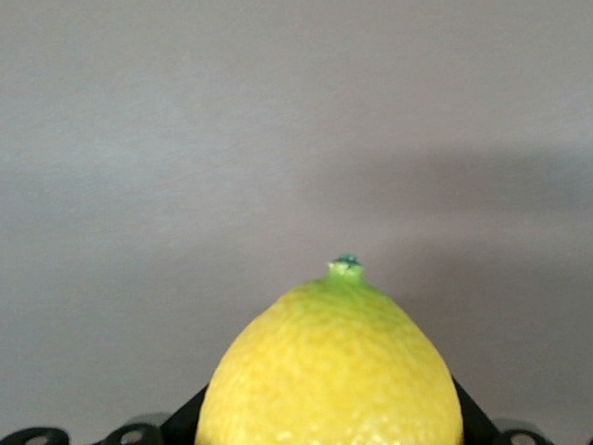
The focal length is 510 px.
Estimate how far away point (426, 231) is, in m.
0.242
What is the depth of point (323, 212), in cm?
24.1
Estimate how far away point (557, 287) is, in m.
0.244
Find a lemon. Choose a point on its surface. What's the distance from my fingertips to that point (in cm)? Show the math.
Where the fingertips would meet: at (338, 397), depth ≈ 16.4 cm
Lemon: at (330, 415), depth ≈ 9.4 cm
Ahead = object depth - fingertip depth = 9.4 - 16.4 = -7.0 cm
Right of the fingertips ≈ 0.3 cm
Down from the fingertips ≈ -2.3 cm
Total distance = √(ahead² + right² + down²) = √((-7.0)² + 0.3² + (-2.3)²) = 7.4 cm
